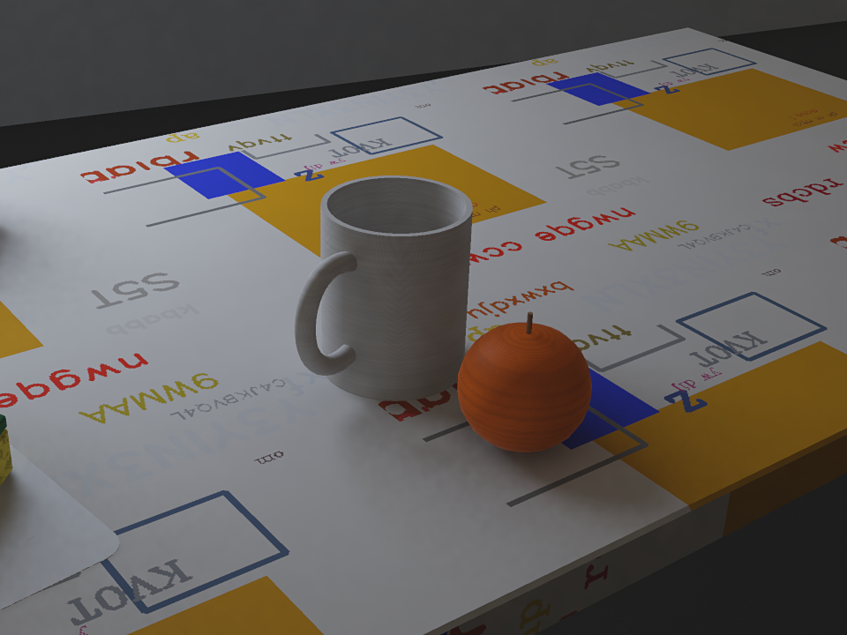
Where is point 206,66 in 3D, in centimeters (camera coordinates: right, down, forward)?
(-55.0, -63.7, 335.6)

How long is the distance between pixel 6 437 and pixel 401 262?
19.3 centimetres

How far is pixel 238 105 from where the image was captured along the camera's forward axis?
3374 millimetres

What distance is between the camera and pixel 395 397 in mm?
653

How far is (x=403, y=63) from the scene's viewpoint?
3.611 meters

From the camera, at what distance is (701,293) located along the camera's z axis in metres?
0.769

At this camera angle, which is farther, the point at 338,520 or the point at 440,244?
the point at 440,244

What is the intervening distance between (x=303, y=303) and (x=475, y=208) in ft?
0.931

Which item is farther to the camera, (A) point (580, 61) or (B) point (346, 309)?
(A) point (580, 61)

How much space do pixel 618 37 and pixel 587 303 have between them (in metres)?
3.288

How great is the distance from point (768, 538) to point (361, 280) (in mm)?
1380

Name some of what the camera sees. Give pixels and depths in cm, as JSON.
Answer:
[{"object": "mug", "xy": [389, 288], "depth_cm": 62.4}]

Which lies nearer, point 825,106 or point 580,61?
point 825,106

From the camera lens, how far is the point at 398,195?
0.678 metres

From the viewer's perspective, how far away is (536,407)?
23.02 inches

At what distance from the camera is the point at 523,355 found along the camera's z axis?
23.18 inches

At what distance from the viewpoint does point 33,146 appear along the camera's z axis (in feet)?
10.091

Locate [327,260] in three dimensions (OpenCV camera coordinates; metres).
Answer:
(-0.044, -0.026, 0.611)
